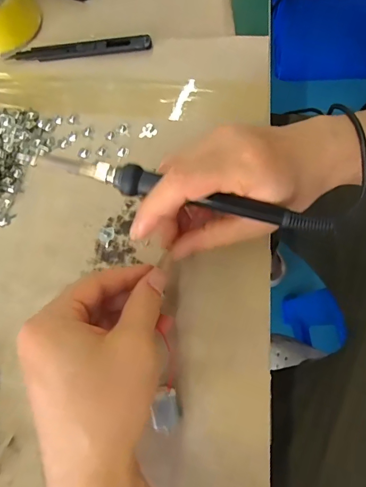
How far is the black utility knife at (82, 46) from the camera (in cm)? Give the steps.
Opposite edges: (14, 57), (152, 42)
Actual size parallel to the image plane ≈ 13.9 cm
Apparent size = √((152 - 14)² + (57 - 42)²) = 139 px
Focal length ≈ 390 px
Distance = focal length × actual size / apparent size = 390 × 13.9 / 139 = 39.0 cm
